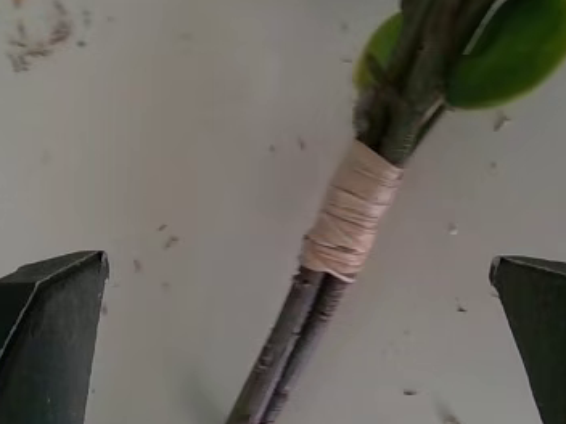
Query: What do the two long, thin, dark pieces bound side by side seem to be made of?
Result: They seem to be made of wood, like natural twigs.
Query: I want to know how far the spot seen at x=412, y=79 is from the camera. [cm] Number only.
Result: 12.0
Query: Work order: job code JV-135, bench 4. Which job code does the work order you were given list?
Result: The work order lists job code JV-135.
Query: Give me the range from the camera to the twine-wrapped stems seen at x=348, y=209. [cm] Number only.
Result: 13.1
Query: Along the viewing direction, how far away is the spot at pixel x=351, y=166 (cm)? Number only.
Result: 13.0
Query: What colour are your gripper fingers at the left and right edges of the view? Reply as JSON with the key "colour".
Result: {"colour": "black"}
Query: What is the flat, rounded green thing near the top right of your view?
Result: It looks like a leaf.
